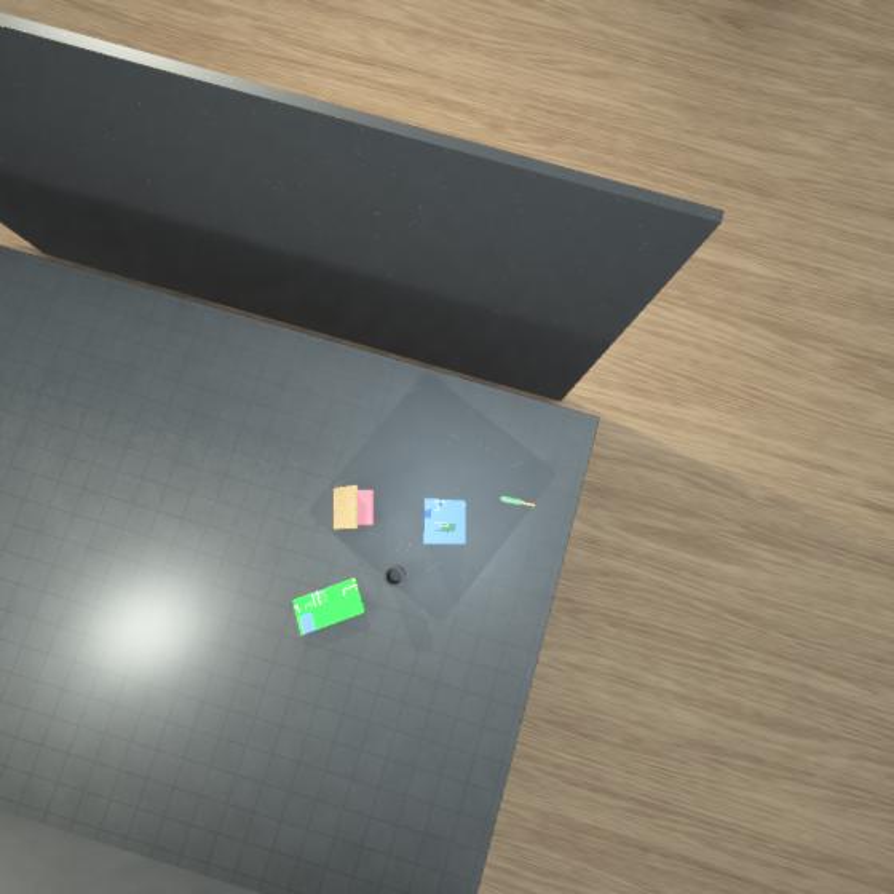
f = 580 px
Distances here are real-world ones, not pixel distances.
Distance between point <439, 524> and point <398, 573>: 13.4 cm
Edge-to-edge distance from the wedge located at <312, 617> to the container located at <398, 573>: 6.4 cm
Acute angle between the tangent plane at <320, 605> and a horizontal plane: 14°
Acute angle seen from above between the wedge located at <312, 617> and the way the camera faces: 66°
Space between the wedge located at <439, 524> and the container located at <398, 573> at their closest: 6.4 cm
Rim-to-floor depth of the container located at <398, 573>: 6.1 cm
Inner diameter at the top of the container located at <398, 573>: 3.0 cm
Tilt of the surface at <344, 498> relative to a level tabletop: 49°
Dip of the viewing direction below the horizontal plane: 81°
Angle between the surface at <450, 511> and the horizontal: 41°
